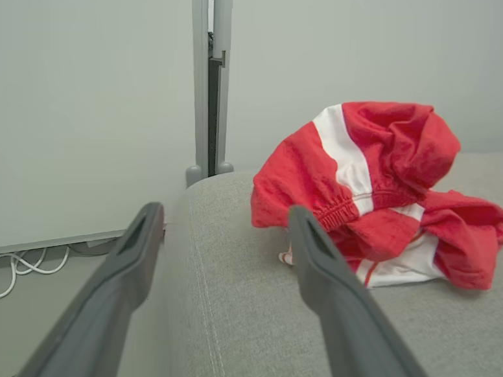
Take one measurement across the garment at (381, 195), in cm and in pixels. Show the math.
Physical span ~ 16.5 cm
Opposite edges: (380, 285), (383, 103)
Apparent span = sqrt((383 - 380)**2 + (285 - 103)**2) = 182 px
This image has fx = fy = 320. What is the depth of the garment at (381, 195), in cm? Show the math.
Distance = focal length * physical span / apparent span = 320 * 16.5 / 182 = 29.0 cm
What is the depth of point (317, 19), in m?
0.66
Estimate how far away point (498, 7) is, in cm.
74.8
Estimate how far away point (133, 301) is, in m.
0.08
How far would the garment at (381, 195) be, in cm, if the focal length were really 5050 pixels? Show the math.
Distance = focal length * physical span / apparent span = 5050 * 16.5 / 182 = 457.8 cm
